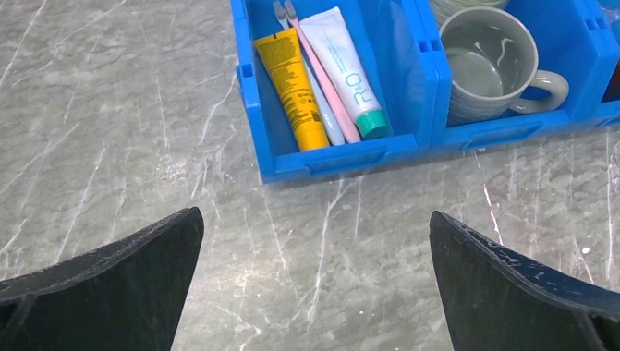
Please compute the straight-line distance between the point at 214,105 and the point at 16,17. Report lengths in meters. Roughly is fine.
Looks like 0.24 m.

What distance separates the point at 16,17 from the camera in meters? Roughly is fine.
About 0.45 m from the camera.

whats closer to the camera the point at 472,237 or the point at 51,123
I'd say the point at 472,237.

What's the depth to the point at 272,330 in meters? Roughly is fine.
Estimated at 0.36 m.

